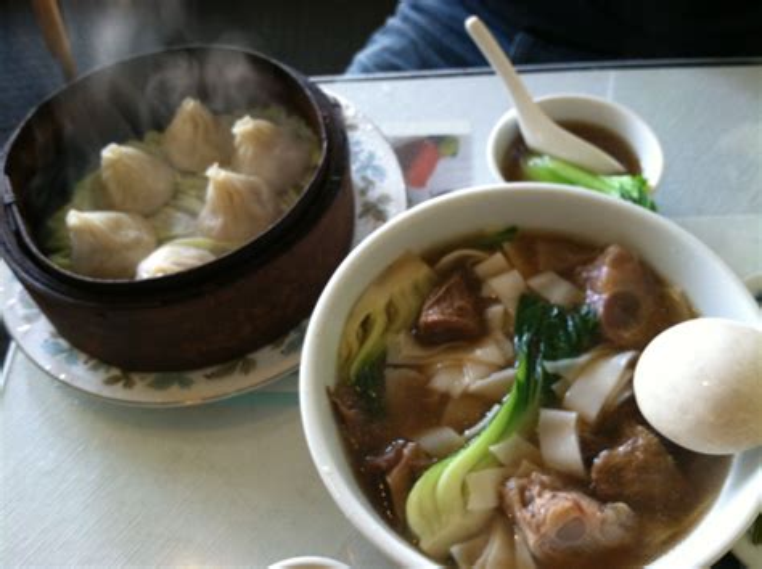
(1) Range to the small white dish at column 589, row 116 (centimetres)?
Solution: Roughly 70.5 cm.
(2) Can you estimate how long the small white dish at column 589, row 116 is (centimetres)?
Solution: Roughly 10.0 cm.
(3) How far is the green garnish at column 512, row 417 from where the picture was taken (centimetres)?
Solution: Roughly 53.9 cm.
